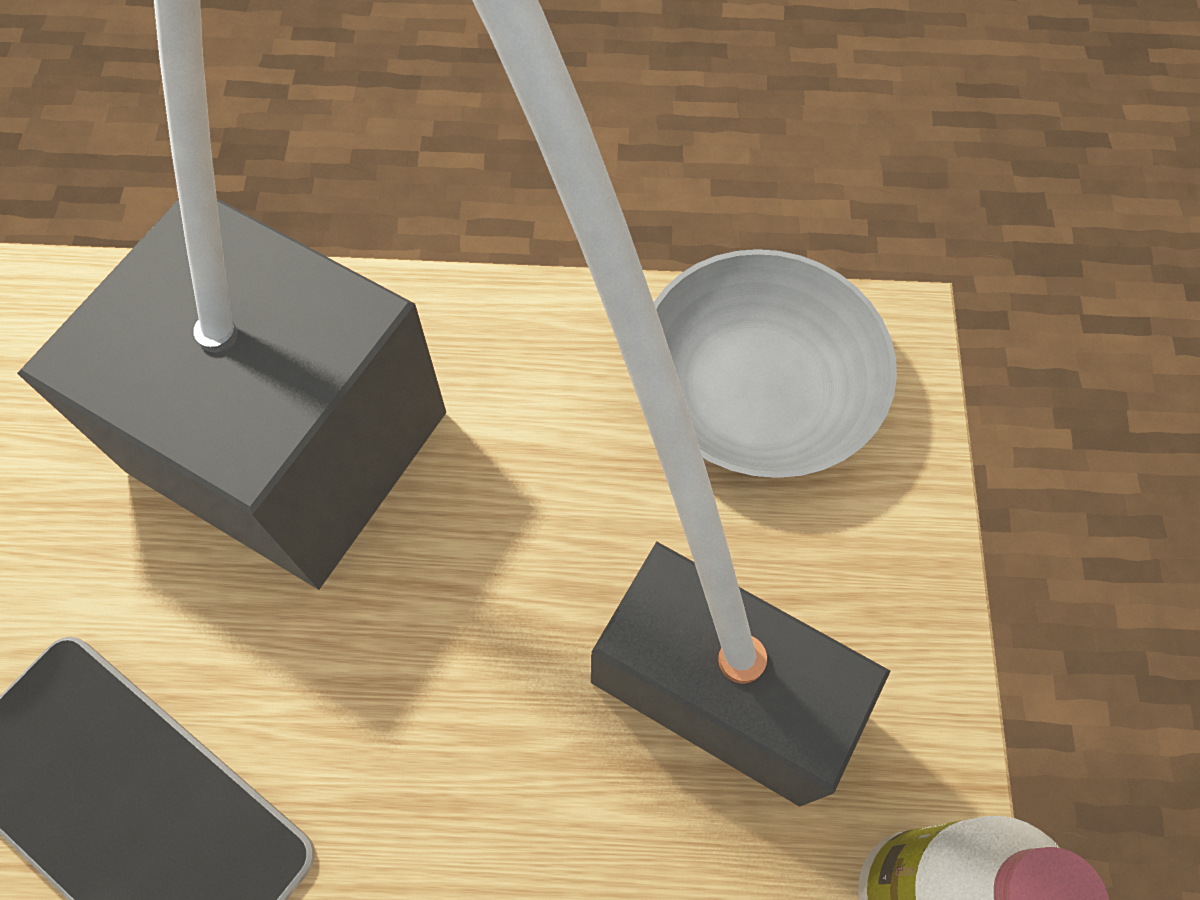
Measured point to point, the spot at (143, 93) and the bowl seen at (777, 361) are 136 cm apart.
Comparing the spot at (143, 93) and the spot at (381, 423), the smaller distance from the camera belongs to the spot at (381, 423).
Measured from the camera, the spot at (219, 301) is 39 cm away.
